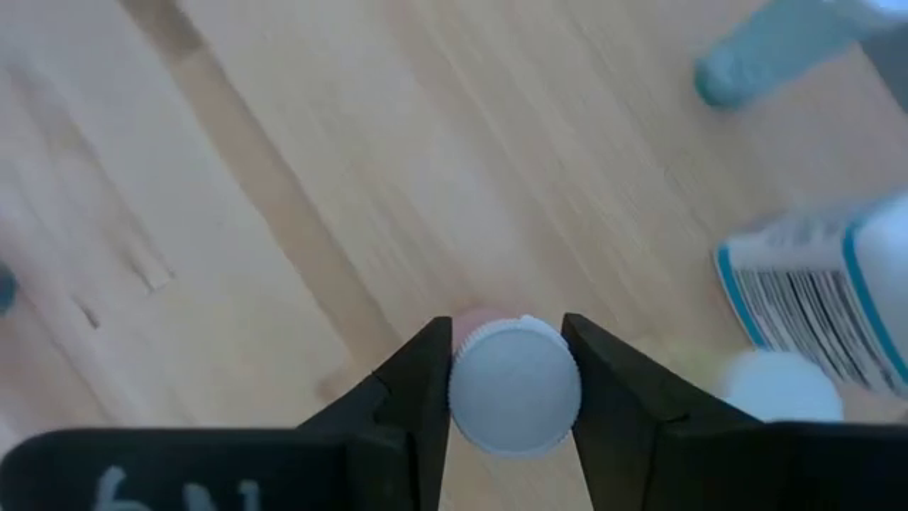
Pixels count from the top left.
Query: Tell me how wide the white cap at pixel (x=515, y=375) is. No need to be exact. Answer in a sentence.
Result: My estimate is 25 mm.
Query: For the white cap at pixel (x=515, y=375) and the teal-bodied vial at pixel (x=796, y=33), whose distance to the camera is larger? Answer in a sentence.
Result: I think the teal-bodied vial.
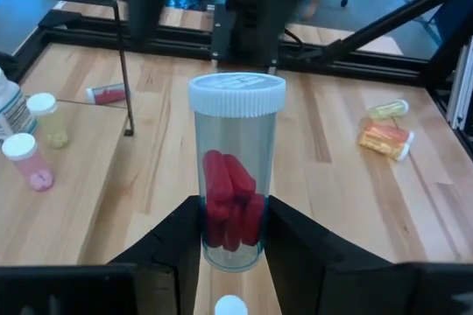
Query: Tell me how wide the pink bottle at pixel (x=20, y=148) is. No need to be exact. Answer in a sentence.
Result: My estimate is 24 mm.
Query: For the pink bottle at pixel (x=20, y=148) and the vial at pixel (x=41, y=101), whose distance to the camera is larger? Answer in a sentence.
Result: I think the vial.
